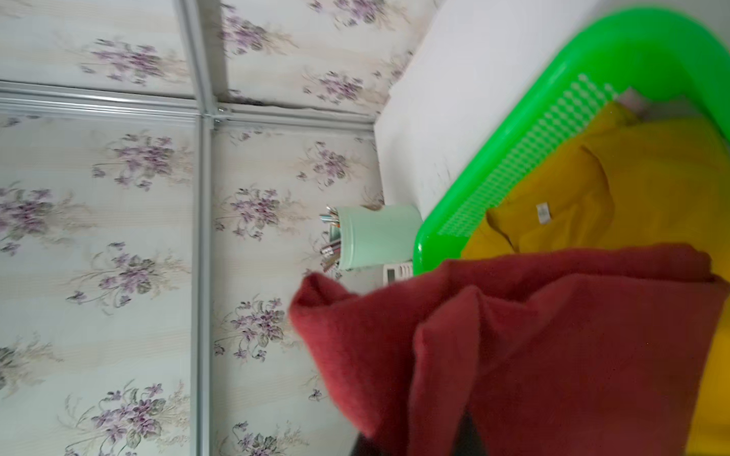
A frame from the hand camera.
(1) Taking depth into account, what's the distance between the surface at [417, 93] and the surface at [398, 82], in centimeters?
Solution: 9.3 cm
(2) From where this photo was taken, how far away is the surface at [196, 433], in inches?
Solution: 26.1 in
